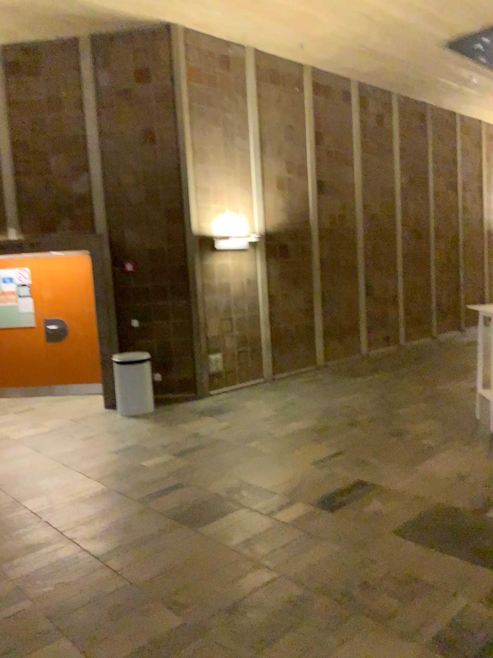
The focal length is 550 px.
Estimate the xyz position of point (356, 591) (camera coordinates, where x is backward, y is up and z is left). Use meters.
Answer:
(-2.73, -1.35, -0.56)

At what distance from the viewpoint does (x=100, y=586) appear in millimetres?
2934

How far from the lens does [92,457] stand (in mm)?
4855

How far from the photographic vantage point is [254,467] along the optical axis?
4.50 m

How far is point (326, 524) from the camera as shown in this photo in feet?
11.3

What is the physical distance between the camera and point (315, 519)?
3.53m

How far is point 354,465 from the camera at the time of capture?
14.5 ft

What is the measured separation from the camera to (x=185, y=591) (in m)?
2.84

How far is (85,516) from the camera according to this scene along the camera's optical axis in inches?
148

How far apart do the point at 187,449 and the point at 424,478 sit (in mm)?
2079

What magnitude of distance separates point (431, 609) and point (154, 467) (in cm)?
260

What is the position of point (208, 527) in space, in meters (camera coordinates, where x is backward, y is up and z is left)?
(-3.51, -1.32, 0.24)

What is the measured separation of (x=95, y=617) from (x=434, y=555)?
182 centimetres

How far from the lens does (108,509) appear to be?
3852 mm

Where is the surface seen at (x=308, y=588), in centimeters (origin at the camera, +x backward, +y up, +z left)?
(-278, -136, -32)
